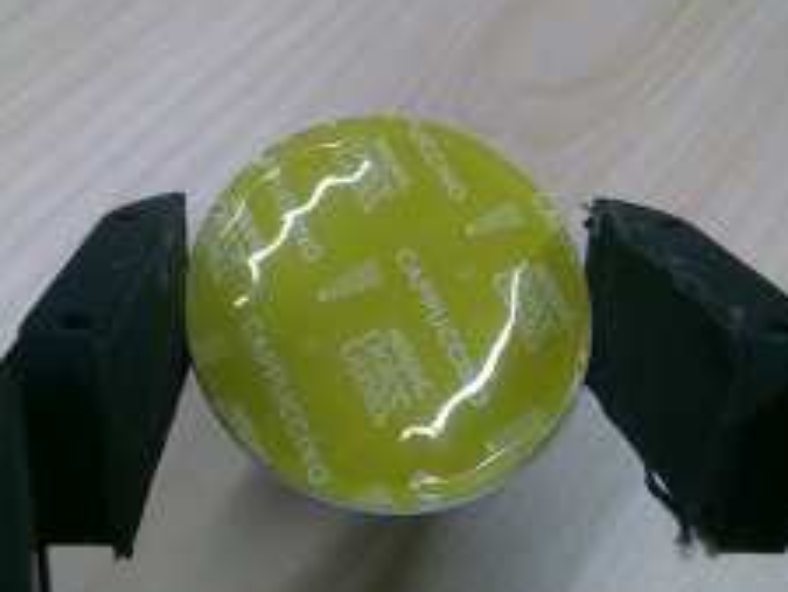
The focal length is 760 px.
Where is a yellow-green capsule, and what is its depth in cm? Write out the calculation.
Location: (386, 331)
Endpoints: (242, 170), (529, 458)
Apparent size = sqrt((529 - 242)^2 + (458 - 170)^2) = 407 px
Real size: about 4.6 cm
Distance = focal length * real size / apparent size = 760 * 4.6 / 407 = 8.6 cm
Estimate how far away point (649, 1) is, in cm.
18.8
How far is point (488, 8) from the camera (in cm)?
18.5
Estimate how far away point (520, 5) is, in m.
0.185
